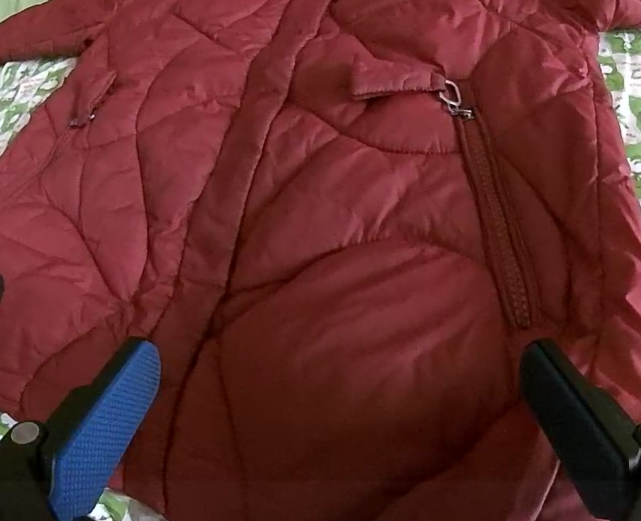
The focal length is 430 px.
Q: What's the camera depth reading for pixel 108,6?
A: Depth: 39.6 cm.
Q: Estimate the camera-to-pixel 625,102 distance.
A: It's 23.5 cm away.
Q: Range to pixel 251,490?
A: Approximately 15.6 cm.
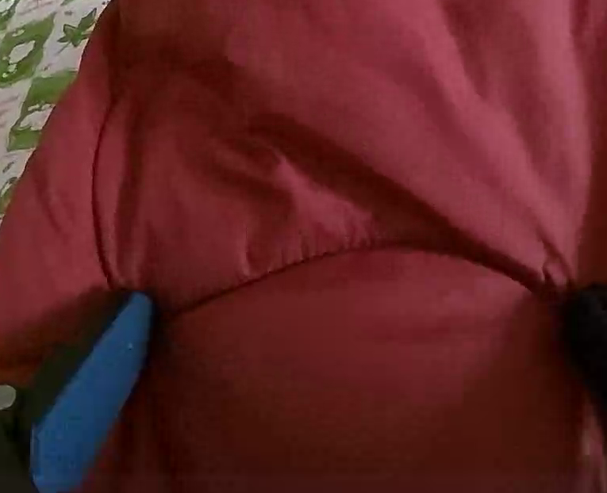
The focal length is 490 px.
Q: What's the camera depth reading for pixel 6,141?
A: Depth: 21.1 cm.
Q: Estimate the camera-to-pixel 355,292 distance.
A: It's 9.7 cm away.
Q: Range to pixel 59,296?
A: Approximately 10.6 cm.
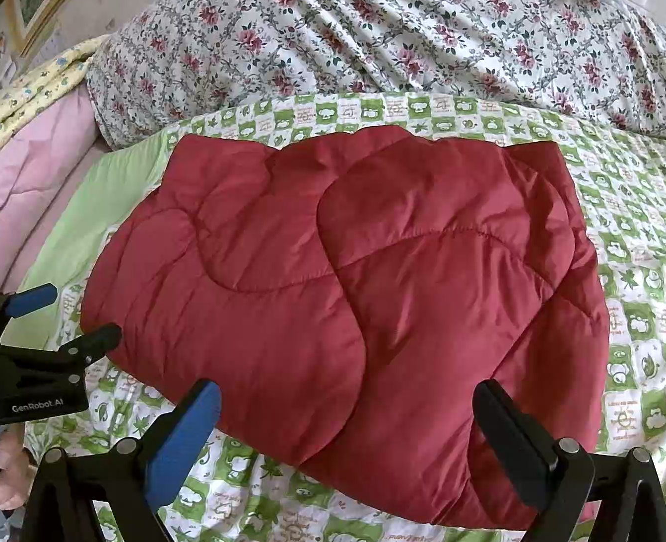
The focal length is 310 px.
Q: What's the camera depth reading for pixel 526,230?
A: Depth: 18.3 cm.
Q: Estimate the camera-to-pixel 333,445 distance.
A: It's 13.8 cm away.
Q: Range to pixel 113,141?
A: Approximately 65.8 cm.
